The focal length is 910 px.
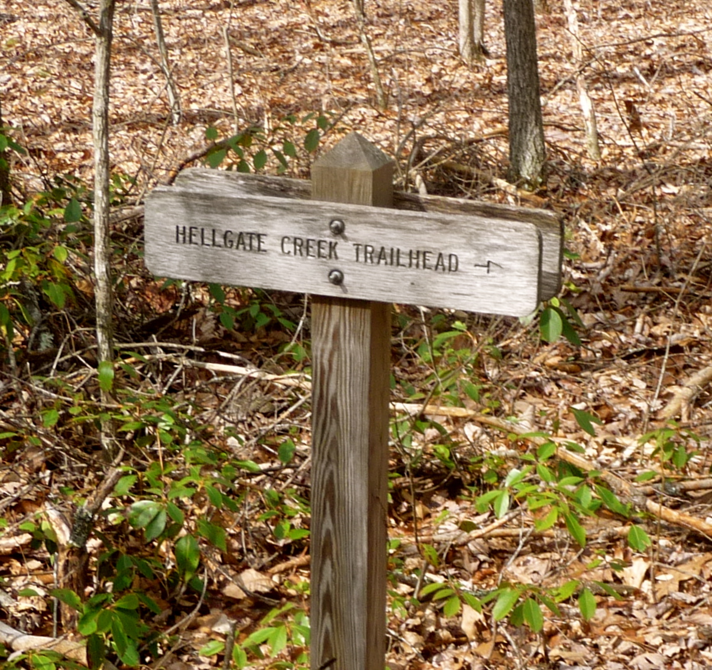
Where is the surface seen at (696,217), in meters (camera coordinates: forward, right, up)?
(7.45, 2.78, 0.96)

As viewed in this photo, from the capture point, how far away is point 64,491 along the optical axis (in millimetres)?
3865

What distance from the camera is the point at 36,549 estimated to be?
12.5 feet

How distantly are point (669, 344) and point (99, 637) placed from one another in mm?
3155

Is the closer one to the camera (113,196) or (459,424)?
(459,424)

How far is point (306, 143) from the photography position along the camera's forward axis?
5176 millimetres

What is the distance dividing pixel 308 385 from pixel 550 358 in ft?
6.54

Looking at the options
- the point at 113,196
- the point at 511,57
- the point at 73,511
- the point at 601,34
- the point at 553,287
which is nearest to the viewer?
the point at 553,287

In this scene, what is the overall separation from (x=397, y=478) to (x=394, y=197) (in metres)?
2.45

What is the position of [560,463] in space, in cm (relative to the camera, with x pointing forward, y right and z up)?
(355, 80, -50)

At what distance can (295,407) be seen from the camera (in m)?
4.42

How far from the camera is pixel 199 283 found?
6.23m

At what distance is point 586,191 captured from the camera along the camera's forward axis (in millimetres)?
8328

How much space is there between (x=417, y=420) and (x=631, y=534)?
1.31 meters

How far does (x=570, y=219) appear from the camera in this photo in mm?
7691

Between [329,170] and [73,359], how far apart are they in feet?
11.0

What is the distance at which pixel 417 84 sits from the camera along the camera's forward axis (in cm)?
1209

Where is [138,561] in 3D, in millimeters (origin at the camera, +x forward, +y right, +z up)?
(3393, -810, -842)

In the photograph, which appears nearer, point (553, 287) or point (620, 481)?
point (553, 287)

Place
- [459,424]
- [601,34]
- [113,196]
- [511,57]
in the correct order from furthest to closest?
1. [601,34]
2. [511,57]
3. [113,196]
4. [459,424]

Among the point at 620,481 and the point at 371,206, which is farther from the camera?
the point at 620,481

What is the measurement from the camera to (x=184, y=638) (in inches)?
143

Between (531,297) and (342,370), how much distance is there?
1.82ft
